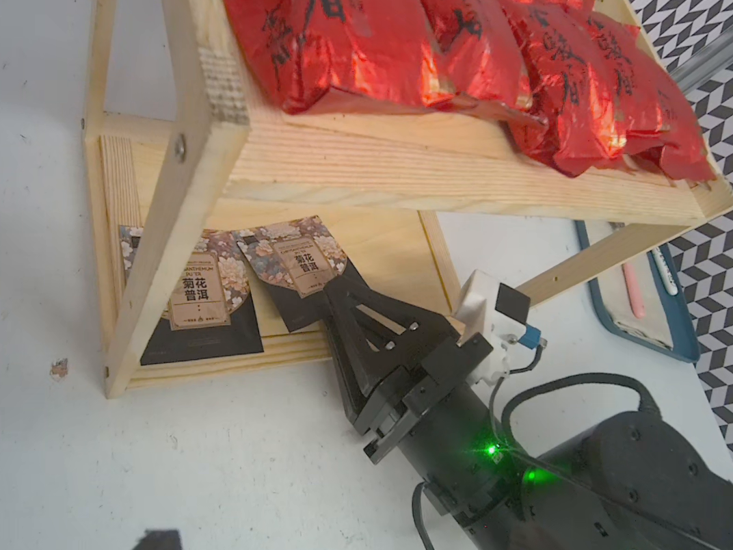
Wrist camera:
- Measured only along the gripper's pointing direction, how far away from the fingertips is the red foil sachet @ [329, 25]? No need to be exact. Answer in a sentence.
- The forward distance from the fingertips along the gripper's axis to the red foil sachet @ [329, 25] is 7 centimeters.
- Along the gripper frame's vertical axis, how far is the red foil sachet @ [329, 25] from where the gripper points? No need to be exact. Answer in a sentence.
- The up/down offset of the red foil sachet @ [329, 25] from the tool axis, in the gripper frame, is 9 centimeters up.
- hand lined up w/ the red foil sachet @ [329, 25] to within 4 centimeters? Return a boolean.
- false
